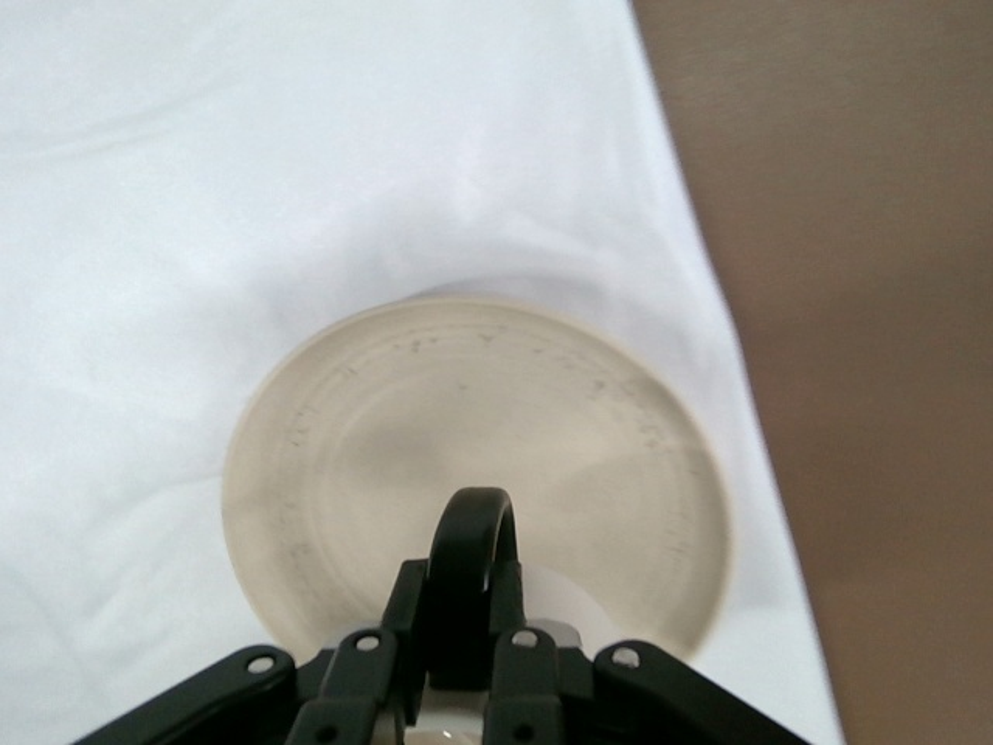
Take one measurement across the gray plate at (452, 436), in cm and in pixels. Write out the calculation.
Physical size ≈ 22.4 cm
Edge pixels: (224, 475), (717, 477)
Apparent size = √((717 - 224)² + (477 - 475)²) = 493 px
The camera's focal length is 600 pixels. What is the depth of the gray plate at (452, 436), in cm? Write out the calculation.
Depth = focal length × physical size / apparent size = 600 × 22.4 / 493 = 27.3 cm
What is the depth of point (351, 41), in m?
0.23
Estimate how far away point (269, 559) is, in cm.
29.3
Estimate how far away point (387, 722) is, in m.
0.10
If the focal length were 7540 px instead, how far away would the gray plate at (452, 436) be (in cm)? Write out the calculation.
Depth = focal length × physical size / apparent size = 7540 × 22.4 / 493 = 342.6 cm
